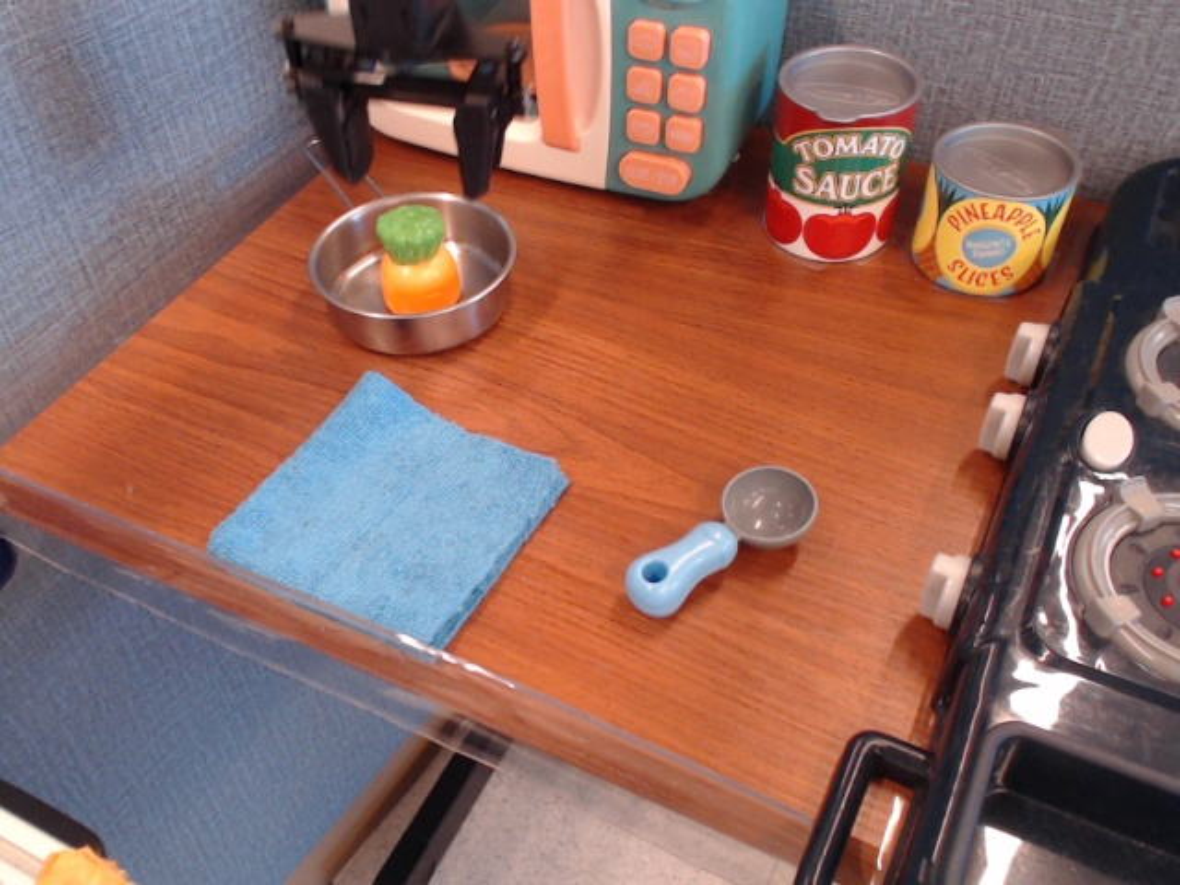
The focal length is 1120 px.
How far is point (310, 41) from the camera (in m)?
0.44
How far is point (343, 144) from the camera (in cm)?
46.6
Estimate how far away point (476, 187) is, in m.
0.47
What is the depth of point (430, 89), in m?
0.45
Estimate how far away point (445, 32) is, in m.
0.44
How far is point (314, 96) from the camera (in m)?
0.45
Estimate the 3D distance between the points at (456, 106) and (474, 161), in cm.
2.6
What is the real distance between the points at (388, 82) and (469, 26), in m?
0.04
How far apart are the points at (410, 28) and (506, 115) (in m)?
0.05
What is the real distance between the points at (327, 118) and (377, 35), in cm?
4.6
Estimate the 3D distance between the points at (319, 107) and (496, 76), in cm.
7.5
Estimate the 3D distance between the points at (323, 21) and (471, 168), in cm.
8.1
